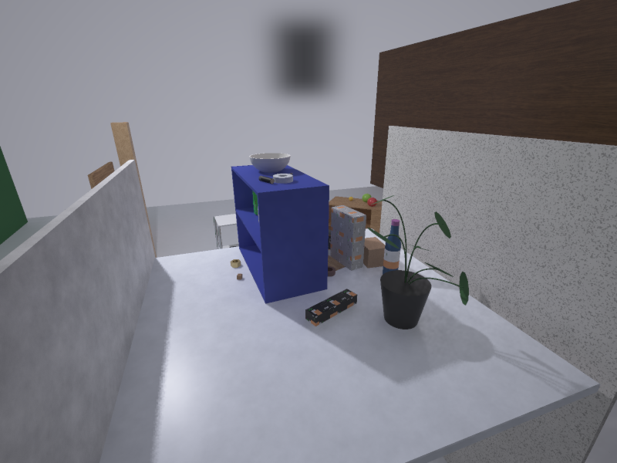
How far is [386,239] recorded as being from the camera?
29.26 inches

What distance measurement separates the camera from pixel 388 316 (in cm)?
94.9

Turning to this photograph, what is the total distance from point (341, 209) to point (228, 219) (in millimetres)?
1248

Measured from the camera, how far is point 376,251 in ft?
4.185

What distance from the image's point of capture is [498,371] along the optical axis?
787mm

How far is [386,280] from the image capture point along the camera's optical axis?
0.946m

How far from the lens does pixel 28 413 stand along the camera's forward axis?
0.405 meters

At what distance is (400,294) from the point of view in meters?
0.875

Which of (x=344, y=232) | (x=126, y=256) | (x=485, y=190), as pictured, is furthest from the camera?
(x=344, y=232)

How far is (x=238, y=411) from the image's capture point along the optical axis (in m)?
0.687

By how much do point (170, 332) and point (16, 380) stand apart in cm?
55.2

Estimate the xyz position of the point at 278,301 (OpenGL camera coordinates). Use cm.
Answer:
(-10.6, -24.4, -107.8)

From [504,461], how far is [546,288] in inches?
27.92

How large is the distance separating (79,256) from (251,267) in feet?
2.336

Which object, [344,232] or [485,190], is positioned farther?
[344,232]

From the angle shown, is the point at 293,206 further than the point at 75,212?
Yes

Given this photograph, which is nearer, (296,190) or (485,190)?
(296,190)

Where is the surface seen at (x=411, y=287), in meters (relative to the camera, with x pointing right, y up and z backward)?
(0.303, -0.165, -0.909)

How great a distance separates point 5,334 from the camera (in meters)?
0.383

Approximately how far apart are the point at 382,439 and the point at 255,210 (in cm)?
92.8

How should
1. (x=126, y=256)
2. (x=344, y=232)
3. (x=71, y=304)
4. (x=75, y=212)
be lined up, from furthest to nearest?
(x=344, y=232) → (x=126, y=256) → (x=75, y=212) → (x=71, y=304)

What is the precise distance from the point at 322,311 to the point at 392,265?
38.5 centimetres

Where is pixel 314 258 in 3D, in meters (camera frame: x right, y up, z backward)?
(0.020, -0.093, -1.076)
